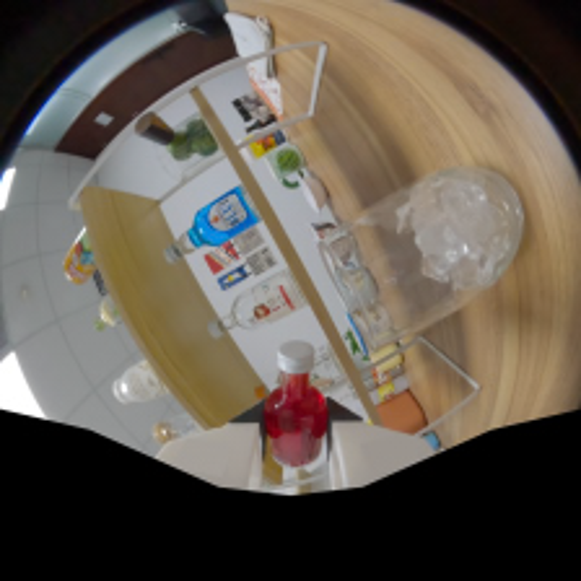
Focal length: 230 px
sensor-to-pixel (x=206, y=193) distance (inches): 73.3
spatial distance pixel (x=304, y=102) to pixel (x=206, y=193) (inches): 73.3
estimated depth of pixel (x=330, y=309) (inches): 81.8
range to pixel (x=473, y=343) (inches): 8.2
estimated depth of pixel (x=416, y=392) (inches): 25.0
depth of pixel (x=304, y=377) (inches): 3.9
